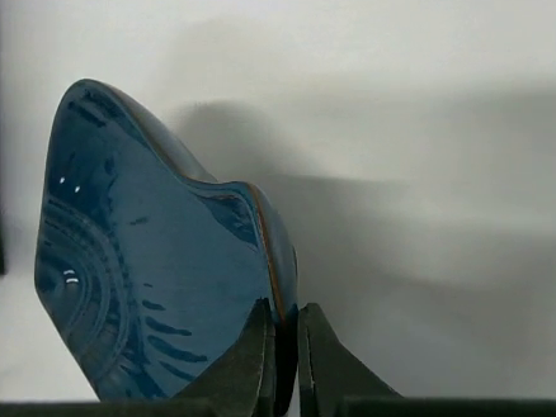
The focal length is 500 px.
Quick check: how far is the spot at (53, 192) from the spot at (225, 302)? Answer in inches. Reply in plain English.

distance from the spot at (53, 192) to the spot at (225, 302) is roughly 4.3 in

Depth-wise, the spot at (53, 192) or the spot at (194, 364): which comes first? Reply in plain English.

Between the spot at (53, 192) and the spot at (194, 364), the one that comes first in depth is the spot at (194, 364).

The spot at (225, 302) is how far from the camera? Answer in inches. Reply in plain English.

Looking through the camera, the spot at (225, 302) is about 6.4 in away.

how much further is the spot at (278, 107) than the spot at (239, 347) from the cam
Answer in inches. Reply in plain English.

Taking the spot at (239, 347) as the reference, the spot at (278, 107) is farther away by 4.4 in.

depth from camera for the spot at (377, 132)
Answer in inches. Reply in plain English.

By my estimate, the spot at (377, 132) is 7.2 in from the camera.

The spot at (203, 184) — depth? Answer in inches. Reply in plain English.

The distance from the camera to the spot at (203, 184) comes out to 6.5 in.

